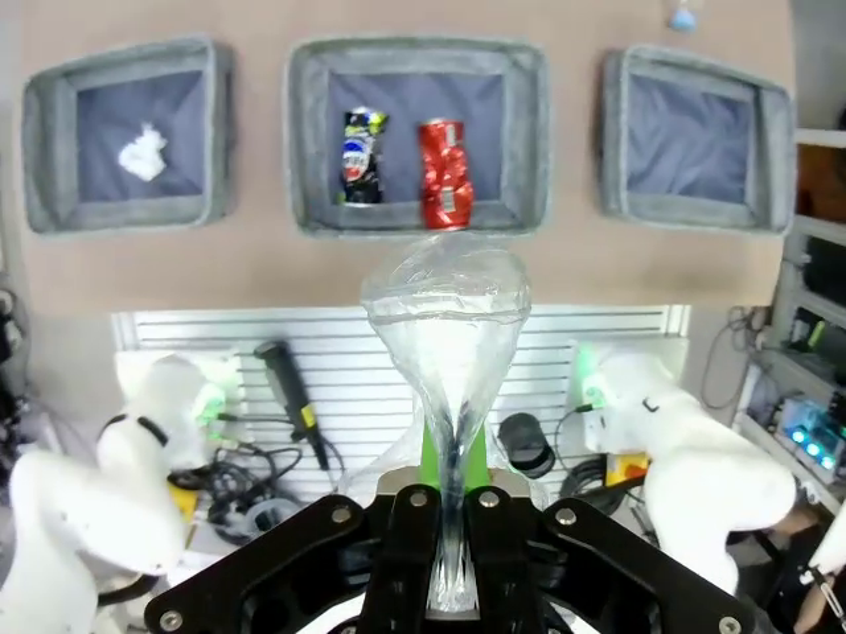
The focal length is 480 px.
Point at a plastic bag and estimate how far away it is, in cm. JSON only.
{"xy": [442, 337], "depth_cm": 13.6}
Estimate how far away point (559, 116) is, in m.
0.545
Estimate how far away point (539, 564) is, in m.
0.097
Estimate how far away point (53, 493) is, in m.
0.409
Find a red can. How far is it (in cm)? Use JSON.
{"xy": [447, 188], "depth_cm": 51.9}
